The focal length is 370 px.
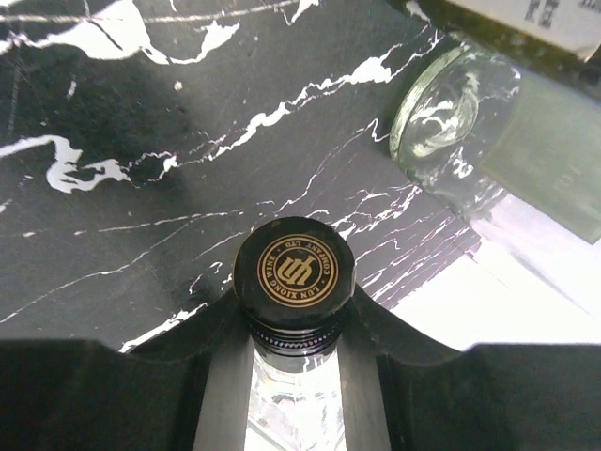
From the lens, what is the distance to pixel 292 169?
0.578 ft

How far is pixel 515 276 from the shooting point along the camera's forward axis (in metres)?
0.584

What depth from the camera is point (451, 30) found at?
0.371 feet

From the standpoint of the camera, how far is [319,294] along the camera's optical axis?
10.6 centimetres

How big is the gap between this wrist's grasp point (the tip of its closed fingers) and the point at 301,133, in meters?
0.064

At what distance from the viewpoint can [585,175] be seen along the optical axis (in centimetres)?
15.3

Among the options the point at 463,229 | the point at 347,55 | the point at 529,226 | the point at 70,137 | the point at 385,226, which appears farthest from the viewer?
the point at 463,229

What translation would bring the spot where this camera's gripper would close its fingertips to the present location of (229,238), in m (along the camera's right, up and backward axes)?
(-0.033, 0.015, -0.031)

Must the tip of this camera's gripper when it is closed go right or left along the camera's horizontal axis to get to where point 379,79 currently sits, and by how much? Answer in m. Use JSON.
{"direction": "right", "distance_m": 0.038}

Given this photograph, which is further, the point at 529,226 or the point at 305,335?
the point at 529,226

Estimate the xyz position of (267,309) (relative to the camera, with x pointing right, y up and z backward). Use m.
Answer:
(-0.010, -0.023, -0.104)

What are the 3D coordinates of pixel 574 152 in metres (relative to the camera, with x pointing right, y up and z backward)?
(0.117, 0.033, -0.156)

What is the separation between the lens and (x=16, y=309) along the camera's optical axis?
13.0 cm

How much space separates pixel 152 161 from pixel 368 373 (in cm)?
9.7

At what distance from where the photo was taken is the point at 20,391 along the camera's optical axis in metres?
0.031

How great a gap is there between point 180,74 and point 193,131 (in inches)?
0.82

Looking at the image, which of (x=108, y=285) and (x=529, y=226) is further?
(x=529, y=226)

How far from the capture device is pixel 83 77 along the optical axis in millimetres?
96

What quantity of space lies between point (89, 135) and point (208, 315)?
63 mm

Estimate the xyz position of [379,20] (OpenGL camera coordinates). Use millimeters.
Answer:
(32, 85, -148)

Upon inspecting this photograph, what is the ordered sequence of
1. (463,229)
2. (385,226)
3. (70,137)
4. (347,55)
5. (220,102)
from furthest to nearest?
(463,229)
(385,226)
(347,55)
(220,102)
(70,137)

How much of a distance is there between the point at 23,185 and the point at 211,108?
61mm

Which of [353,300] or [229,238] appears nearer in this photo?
[353,300]

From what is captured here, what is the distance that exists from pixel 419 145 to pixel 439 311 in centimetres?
42.7

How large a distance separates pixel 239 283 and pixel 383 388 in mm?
57

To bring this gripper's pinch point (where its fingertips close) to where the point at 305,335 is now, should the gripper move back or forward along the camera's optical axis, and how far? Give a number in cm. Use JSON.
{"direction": "back", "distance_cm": 4.1}

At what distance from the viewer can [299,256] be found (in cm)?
11.3
